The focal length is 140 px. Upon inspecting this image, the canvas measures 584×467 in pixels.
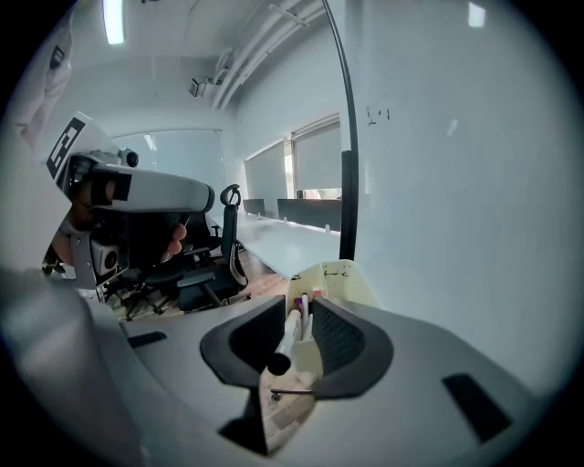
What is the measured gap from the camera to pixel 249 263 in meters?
2.14

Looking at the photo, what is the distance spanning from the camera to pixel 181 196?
0.288ft

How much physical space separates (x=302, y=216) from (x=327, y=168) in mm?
512

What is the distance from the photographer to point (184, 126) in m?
1.57

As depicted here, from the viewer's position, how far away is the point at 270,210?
2066mm

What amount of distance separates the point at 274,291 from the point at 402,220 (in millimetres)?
1615

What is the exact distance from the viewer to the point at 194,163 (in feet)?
6.07

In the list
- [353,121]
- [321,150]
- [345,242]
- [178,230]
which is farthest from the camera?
[321,150]

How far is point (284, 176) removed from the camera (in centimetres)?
166.2

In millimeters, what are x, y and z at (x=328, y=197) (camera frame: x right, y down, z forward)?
(320, -323, 1299)

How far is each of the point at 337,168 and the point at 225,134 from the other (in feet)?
7.19

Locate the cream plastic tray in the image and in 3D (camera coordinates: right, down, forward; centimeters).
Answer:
[346,276], at (8.6, 7.8, 21.7)

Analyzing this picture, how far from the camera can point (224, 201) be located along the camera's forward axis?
101.0 centimetres

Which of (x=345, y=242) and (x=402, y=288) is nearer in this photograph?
(x=402, y=288)

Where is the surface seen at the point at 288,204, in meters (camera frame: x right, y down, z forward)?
(-0.063, -0.260, 1.365)

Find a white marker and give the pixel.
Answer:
[287, 337]

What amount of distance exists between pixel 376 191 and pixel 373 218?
0.101 feet

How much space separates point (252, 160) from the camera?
2090mm

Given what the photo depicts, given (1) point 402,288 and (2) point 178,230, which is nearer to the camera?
(1) point 402,288
